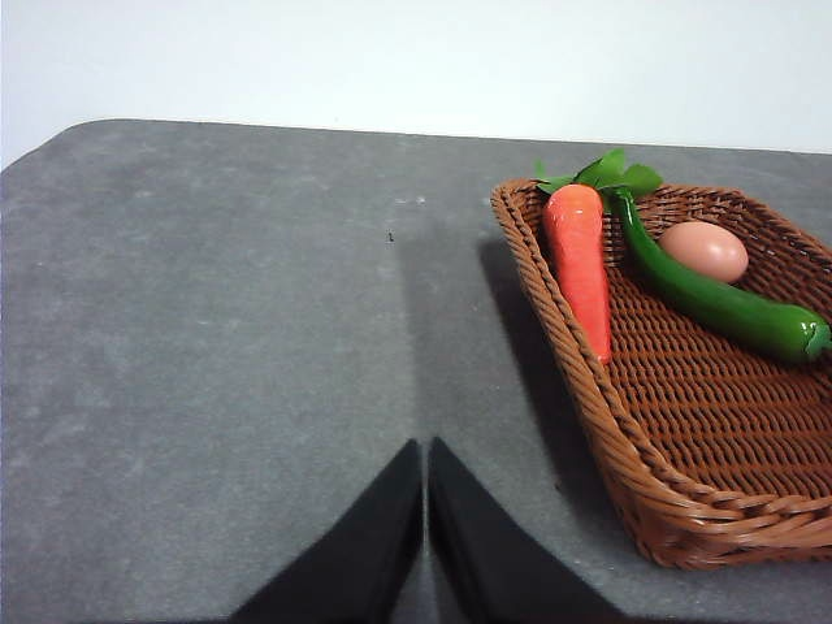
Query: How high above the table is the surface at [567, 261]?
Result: ~4.8 cm
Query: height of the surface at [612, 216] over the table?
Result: ~4.8 cm
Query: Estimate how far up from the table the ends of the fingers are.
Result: ~11.8 cm
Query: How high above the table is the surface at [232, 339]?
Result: ~0.0 cm
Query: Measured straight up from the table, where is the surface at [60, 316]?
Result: ~0.0 cm
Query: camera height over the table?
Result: ~21.0 cm
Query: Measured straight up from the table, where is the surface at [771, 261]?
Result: ~4.1 cm
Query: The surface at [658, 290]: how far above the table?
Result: ~1.9 cm
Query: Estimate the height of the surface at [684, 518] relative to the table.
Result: ~5.9 cm
